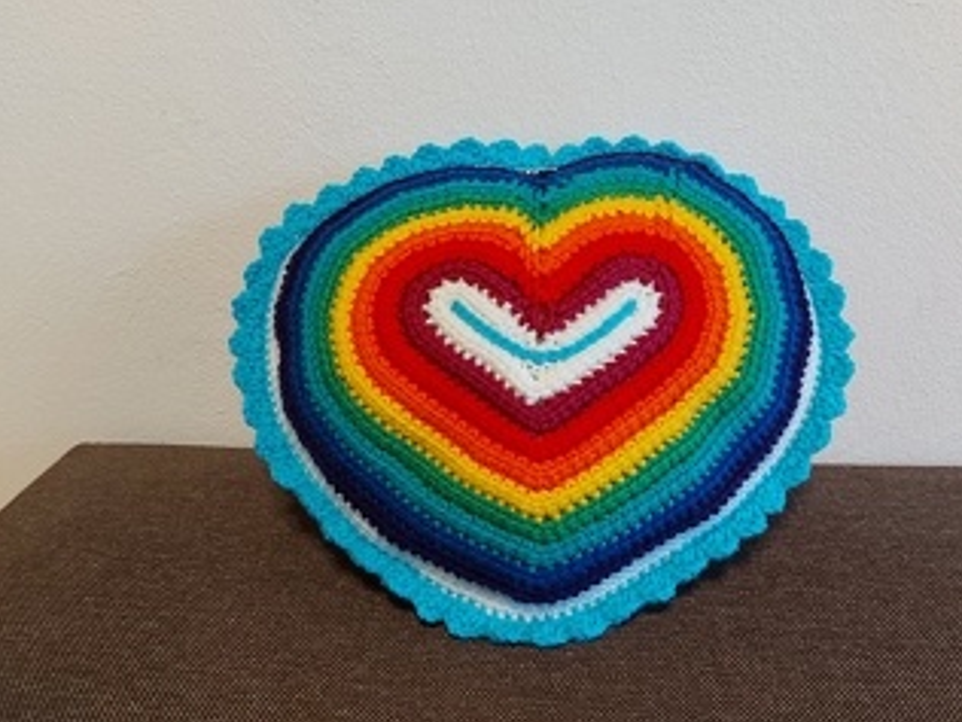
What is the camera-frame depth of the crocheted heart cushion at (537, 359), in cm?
43.5
